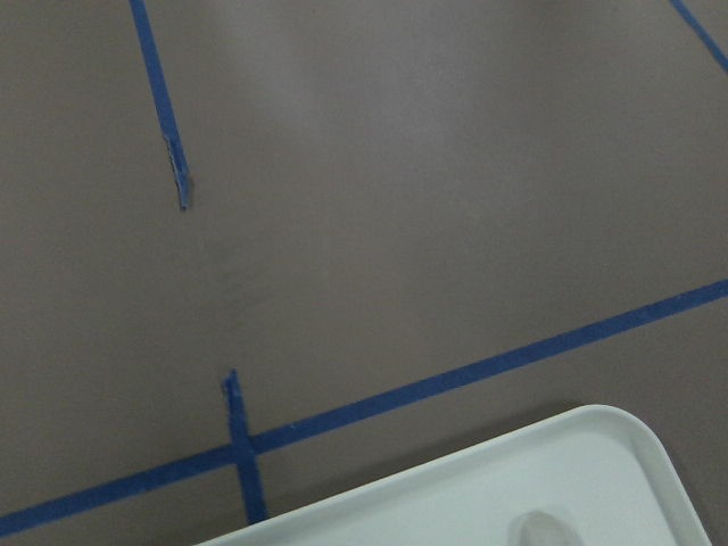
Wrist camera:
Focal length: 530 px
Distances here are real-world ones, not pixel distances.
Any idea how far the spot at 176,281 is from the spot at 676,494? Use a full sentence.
Taking depth into account, the spot at 176,281 and the spot at 676,494 are 0.292 metres apart.

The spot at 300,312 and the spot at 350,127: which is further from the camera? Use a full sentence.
In terms of distance to the camera, between the spot at 300,312 and the spot at 350,127 the larger belongs to the spot at 350,127.

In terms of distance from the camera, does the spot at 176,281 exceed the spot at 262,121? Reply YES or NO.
NO

